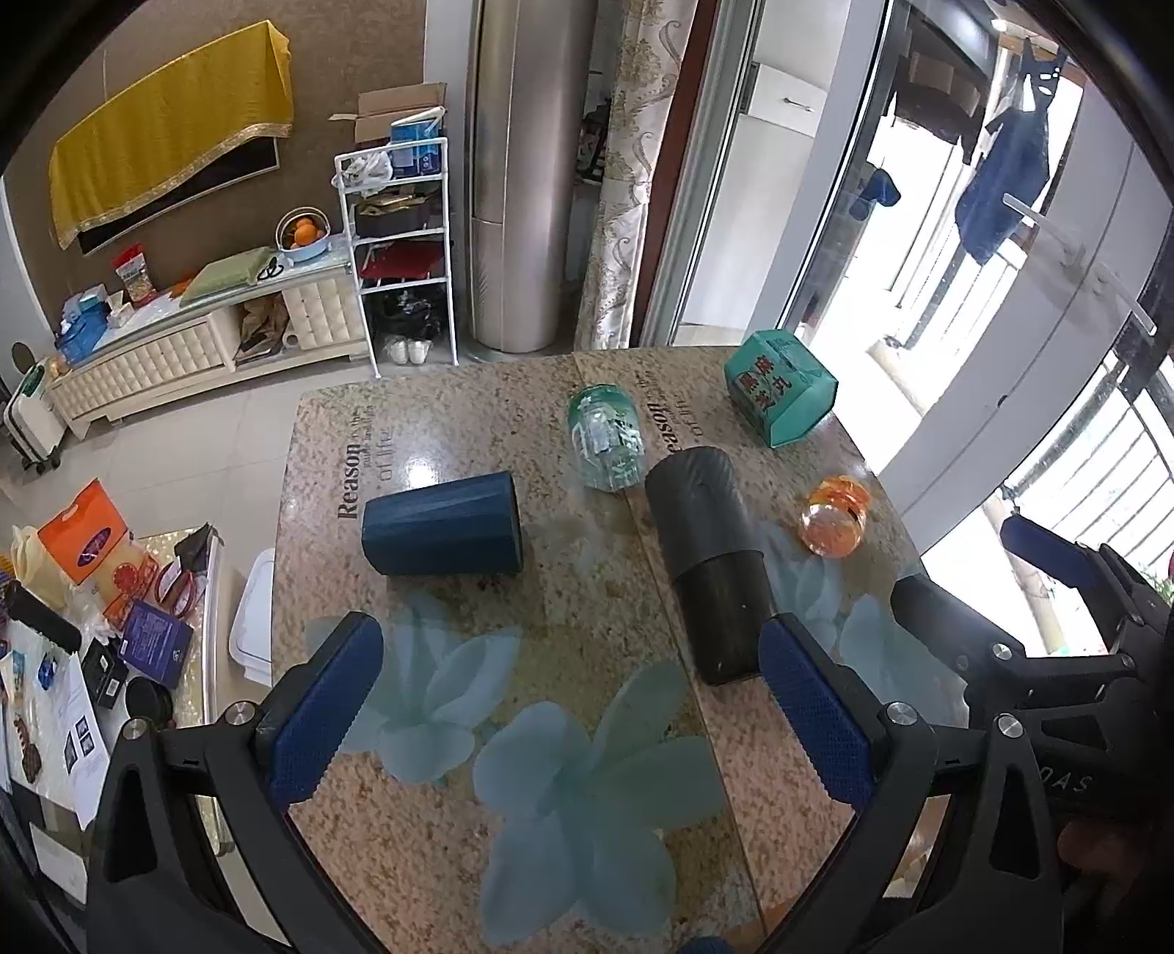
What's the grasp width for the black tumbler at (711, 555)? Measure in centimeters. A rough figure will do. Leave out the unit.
7

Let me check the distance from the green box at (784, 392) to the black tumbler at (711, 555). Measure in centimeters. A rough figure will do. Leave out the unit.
20

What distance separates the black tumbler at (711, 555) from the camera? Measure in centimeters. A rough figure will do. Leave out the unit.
30

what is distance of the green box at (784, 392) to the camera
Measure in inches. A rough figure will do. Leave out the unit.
15

